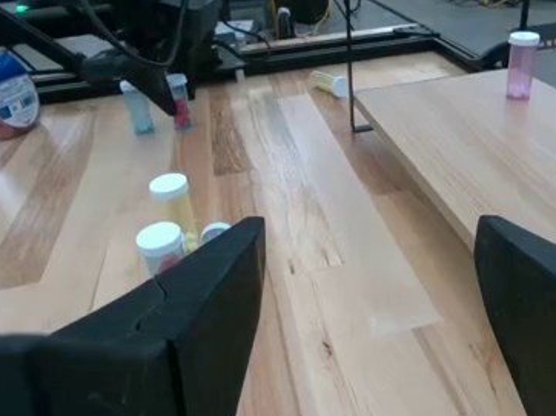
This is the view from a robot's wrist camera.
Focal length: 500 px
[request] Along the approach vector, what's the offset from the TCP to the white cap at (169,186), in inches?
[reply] Close to 9 in.
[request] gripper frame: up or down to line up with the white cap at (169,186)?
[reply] The gripper should go down.
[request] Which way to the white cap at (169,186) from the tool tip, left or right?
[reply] I'd say left.
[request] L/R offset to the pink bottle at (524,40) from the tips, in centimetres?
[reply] Should be 17 cm right.
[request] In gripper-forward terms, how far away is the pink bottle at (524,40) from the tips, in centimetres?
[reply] Still 37 cm.
